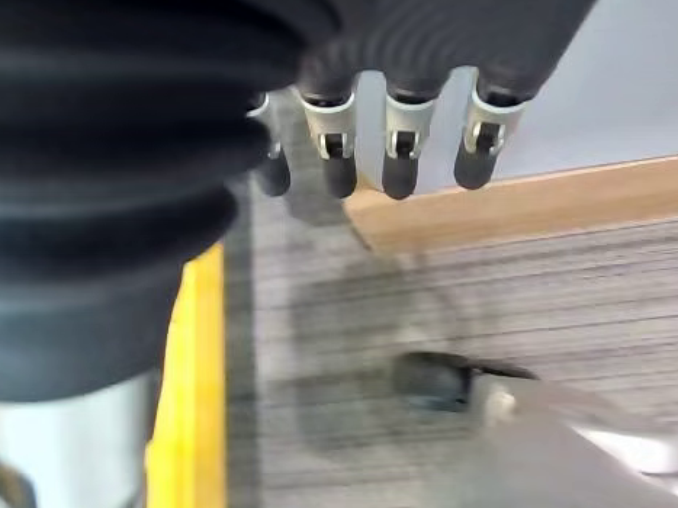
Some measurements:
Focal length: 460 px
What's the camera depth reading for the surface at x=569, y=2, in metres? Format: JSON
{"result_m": 0.074}

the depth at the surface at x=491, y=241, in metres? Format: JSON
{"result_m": 0.556}

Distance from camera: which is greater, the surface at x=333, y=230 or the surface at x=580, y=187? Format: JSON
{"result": "surface at x=333, y=230"}

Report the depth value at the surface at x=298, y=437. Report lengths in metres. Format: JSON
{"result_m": 0.586}

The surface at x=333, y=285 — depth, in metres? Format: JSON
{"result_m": 0.598}

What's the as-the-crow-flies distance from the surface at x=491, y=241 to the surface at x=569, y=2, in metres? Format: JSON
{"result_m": 0.505}

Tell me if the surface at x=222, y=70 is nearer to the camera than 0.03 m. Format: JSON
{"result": false}

